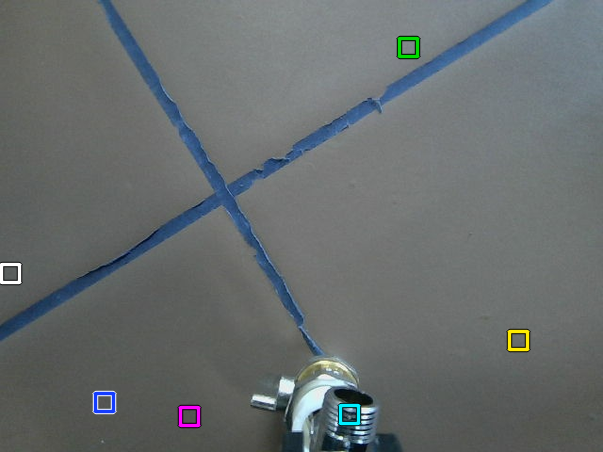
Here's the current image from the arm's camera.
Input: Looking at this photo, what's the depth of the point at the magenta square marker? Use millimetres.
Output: 294 millimeters, roughly.
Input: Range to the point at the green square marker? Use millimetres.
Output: Depth: 317 millimeters.
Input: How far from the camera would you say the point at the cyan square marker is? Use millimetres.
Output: Looks like 138 millimeters.
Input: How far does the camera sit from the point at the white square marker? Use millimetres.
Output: 309 millimeters or so.
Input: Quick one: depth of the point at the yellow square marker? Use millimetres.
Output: The depth is 292 millimeters.
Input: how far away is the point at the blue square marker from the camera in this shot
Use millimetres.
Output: Approximately 297 millimeters.
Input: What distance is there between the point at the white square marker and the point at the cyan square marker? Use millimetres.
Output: Around 282 millimeters.
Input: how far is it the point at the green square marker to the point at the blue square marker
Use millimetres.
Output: The distance is about 329 millimeters.
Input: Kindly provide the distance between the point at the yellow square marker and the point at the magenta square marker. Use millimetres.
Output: Close to 227 millimeters.
